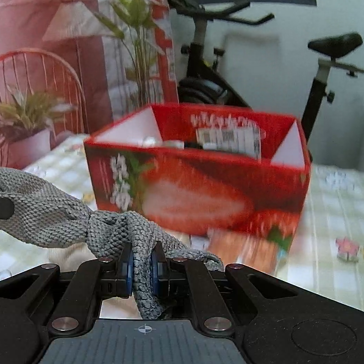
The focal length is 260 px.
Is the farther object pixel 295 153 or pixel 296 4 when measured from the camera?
pixel 296 4

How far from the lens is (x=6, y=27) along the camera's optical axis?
46.6 centimetres

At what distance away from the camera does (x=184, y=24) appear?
43.05 inches

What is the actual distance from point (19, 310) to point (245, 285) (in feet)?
0.220

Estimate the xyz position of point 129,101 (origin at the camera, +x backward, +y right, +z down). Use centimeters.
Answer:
(-93.6, -19.0, -30.5)

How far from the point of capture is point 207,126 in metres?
0.507

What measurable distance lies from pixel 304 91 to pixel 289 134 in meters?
0.934

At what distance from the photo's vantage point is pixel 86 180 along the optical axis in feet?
1.668

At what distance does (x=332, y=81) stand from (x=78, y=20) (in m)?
1.150

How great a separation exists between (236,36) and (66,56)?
95.7 centimetres

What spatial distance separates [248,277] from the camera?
0.277 feet

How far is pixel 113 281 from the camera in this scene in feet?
0.284

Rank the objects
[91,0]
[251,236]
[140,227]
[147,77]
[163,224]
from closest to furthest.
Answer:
[140,227] < [251,236] < [163,224] < [91,0] < [147,77]

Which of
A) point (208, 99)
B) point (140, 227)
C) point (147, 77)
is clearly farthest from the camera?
point (208, 99)

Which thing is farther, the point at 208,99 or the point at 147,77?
the point at 208,99

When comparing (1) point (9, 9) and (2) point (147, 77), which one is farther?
(2) point (147, 77)

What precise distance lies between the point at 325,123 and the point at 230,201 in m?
1.160

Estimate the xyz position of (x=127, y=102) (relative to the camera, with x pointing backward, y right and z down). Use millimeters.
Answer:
(-929, -197, -299)

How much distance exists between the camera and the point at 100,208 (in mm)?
407

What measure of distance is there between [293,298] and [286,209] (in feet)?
0.780

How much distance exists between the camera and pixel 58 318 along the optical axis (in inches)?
2.09

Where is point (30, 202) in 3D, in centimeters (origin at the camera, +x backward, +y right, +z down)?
(-18.3, -12.1, 1.6)

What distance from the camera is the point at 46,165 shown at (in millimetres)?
578
